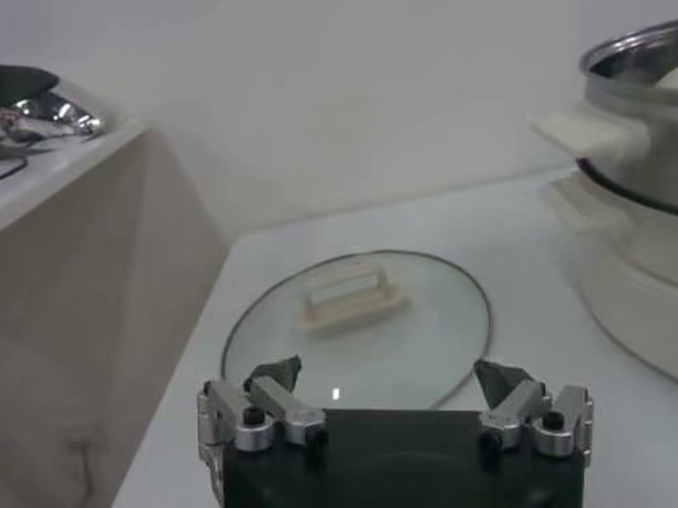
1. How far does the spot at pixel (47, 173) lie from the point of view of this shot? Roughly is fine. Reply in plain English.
The depth is 48 centimeters.
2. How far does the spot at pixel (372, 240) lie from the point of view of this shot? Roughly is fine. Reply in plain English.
The depth is 62 centimeters.
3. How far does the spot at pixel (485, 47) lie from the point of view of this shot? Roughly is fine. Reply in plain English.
The depth is 59 centimeters.
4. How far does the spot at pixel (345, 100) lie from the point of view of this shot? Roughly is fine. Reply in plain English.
The depth is 63 centimeters.
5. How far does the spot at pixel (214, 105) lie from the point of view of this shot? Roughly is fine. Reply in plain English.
The depth is 65 centimeters.
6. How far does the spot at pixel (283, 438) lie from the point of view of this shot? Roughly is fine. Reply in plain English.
The depth is 15 centimeters.
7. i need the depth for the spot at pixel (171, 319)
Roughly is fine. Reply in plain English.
Looks like 85 centimeters.
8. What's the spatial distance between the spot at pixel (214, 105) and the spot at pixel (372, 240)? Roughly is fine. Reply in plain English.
Estimated: 29 centimeters.
